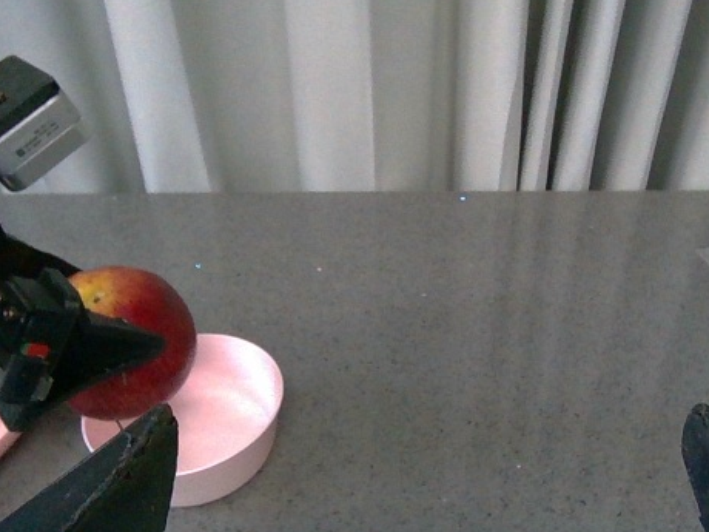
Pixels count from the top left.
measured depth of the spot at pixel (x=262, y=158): 75.0 cm
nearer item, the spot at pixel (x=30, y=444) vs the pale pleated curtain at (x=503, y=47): the spot at pixel (x=30, y=444)
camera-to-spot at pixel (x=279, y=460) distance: 38.9 cm
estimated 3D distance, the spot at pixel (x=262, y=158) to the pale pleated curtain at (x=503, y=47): 30.6 cm
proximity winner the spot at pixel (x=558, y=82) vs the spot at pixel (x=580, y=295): the spot at pixel (x=580, y=295)
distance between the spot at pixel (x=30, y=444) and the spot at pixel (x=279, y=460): 16.8 cm
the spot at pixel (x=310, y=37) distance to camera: 64.1 cm
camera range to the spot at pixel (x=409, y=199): 72.1 cm
